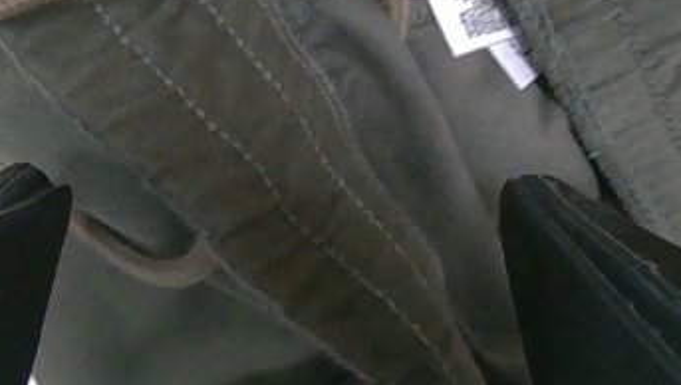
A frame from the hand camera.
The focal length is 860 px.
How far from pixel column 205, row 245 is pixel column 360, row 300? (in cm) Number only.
2.8
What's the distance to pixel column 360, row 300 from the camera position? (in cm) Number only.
15.1
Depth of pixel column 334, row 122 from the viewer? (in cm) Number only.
15.4
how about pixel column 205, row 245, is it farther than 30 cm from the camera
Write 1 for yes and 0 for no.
0
